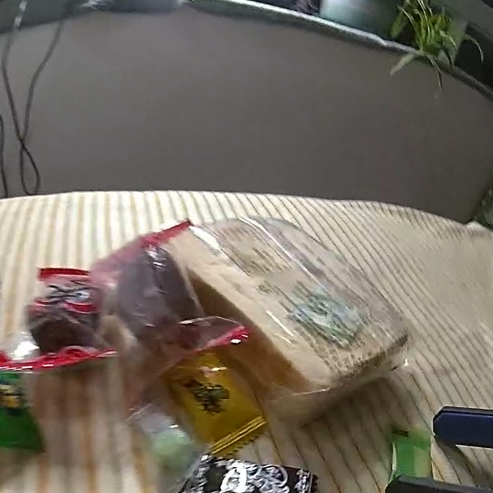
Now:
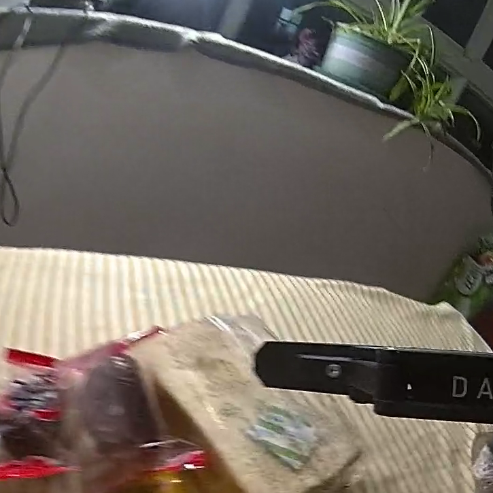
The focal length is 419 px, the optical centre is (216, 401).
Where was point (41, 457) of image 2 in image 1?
[79, 347]
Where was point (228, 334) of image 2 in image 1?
[258, 229]
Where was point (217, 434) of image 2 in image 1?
[258, 317]
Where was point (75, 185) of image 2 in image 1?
[93, 149]
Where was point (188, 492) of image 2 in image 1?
[233, 378]
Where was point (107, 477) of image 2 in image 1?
[148, 367]
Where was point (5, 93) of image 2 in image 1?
[11, 72]
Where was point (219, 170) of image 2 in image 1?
[233, 119]
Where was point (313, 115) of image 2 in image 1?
[318, 58]
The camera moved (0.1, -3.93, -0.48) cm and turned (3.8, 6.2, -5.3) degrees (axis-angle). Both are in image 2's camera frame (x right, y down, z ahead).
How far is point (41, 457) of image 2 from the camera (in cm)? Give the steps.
Match in image 1: (79, 347)
Lens distortion: too large to triangulate
Depth by eye ≈ 15.8 cm
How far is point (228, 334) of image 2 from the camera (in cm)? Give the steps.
Match in image 1: (258, 229)
Lens distortion: too large to triangulate
Depth by eye ≈ 21.6 cm
